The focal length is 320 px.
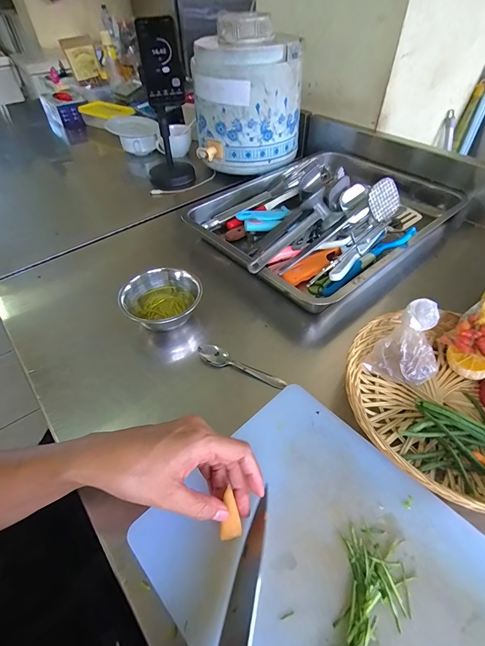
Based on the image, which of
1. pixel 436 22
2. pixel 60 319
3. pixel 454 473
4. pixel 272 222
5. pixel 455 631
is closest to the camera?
pixel 455 631

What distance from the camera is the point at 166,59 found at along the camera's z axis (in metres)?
0.67

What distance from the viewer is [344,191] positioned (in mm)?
566

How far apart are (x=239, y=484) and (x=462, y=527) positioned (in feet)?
0.64

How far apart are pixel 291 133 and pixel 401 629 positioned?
2.691 feet

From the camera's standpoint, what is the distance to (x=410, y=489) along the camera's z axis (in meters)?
0.30

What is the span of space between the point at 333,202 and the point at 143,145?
1.868 ft

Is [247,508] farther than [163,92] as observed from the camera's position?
No

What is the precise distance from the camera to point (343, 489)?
30.8 cm

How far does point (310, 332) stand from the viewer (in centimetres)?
49.1

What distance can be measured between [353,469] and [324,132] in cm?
77.2

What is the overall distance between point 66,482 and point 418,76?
0.95 metres

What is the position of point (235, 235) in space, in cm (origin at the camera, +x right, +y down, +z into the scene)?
(-1.2, -16.3, 60.0)

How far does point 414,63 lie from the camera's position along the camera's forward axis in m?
0.67

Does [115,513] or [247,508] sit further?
[115,513]

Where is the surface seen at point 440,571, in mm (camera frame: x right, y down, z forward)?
(160, 202, 263)

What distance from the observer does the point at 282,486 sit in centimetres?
31.0

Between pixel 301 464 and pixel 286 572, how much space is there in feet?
0.29

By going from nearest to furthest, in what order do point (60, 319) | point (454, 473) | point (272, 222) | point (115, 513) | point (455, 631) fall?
point (455, 631) → point (454, 473) → point (115, 513) → point (272, 222) → point (60, 319)

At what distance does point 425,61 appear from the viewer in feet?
2.26

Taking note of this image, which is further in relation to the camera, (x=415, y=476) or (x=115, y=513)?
(x=115, y=513)

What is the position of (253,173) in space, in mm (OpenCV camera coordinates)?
(25, -348, 753)

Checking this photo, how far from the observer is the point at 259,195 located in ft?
2.15
